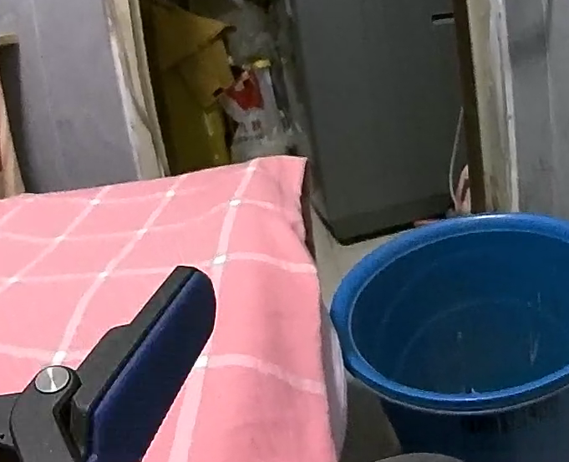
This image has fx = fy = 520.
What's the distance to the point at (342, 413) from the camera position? I'd say 13.1 inches.
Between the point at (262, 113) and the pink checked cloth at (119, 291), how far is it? ~60.6 inches
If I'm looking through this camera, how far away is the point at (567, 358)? I'd estimate 20.6 inches.
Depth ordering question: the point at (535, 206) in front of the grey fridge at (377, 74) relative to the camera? yes
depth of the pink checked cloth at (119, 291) Estimated at 15.4 inches.
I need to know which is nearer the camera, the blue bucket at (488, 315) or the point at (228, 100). It's the blue bucket at (488, 315).
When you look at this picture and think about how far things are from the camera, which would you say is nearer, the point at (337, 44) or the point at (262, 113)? The point at (337, 44) is nearer the lens.
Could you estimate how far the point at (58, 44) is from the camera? It's 35.0 inches away.
